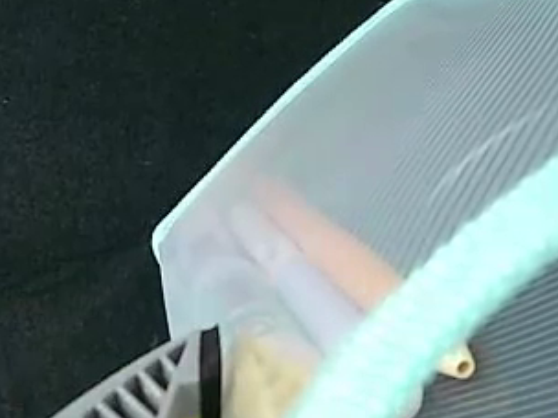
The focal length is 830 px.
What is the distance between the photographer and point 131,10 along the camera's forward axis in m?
0.253

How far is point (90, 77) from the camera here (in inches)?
9.92

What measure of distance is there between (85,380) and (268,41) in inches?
4.49

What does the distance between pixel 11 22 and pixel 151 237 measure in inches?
3.13

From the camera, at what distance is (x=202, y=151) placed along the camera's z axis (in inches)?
9.73

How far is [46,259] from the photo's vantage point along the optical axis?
0.248m

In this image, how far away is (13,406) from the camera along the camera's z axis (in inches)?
9.61

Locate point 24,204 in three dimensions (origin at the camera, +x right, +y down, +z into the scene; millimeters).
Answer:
(-77, -1, 250)

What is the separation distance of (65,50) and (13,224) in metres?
0.055

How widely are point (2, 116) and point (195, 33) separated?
0.064 meters

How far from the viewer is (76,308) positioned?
0.246m

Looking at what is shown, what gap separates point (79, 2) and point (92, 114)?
3.5 cm

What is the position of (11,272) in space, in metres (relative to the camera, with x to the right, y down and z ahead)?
(-0.080, 0.019, 0.248)

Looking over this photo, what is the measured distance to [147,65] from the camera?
25.1cm

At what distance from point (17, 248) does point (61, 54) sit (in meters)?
0.060

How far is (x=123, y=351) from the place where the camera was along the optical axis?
243mm

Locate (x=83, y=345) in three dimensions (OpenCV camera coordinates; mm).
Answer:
(-58, 40, 244)

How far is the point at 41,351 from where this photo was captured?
0.804 ft
